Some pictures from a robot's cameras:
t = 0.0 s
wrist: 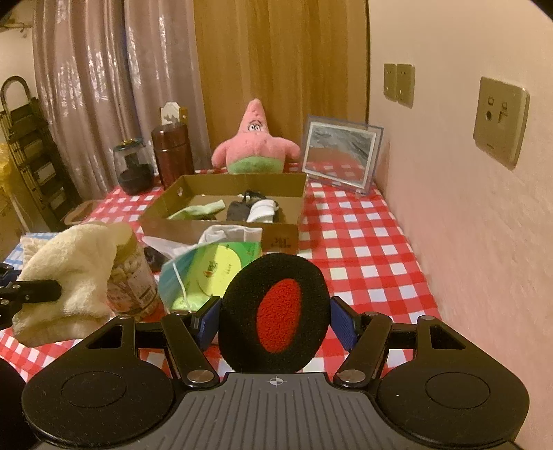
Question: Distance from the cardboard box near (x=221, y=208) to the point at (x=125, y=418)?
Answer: about 596 millimetres

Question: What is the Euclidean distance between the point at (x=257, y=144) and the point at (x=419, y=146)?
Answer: about 401 millimetres

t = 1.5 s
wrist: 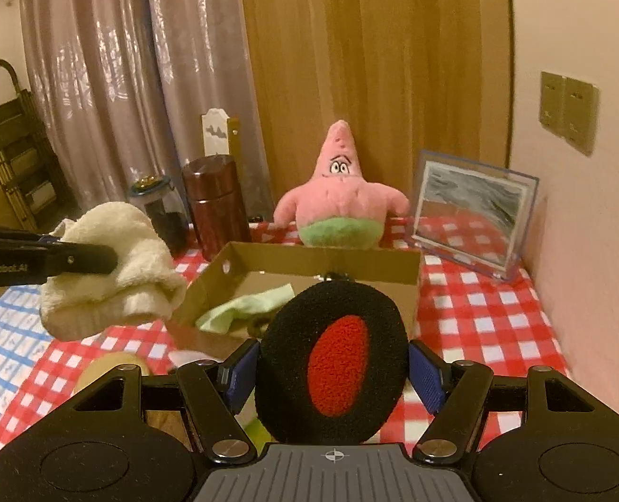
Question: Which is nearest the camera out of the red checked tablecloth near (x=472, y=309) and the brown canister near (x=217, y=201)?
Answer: the red checked tablecloth

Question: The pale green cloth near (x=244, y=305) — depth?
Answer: about 525 millimetres

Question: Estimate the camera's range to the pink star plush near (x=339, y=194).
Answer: about 593 millimetres

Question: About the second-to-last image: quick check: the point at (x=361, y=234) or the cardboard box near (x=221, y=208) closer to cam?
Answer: the point at (x=361, y=234)

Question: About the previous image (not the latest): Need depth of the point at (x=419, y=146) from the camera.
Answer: about 406 millimetres

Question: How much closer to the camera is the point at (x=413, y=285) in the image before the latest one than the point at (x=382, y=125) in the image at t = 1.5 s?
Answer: 264 millimetres

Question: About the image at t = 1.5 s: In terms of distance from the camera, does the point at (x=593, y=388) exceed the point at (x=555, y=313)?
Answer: no

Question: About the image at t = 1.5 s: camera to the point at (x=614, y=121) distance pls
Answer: about 252 millimetres

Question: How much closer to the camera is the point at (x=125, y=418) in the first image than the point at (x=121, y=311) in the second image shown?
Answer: 175 millimetres

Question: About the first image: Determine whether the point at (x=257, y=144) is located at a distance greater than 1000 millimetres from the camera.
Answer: no

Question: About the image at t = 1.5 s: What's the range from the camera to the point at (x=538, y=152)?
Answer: about 478 millimetres

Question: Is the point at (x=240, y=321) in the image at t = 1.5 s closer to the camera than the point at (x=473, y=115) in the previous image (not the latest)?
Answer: no

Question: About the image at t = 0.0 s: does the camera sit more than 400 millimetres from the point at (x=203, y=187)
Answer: yes

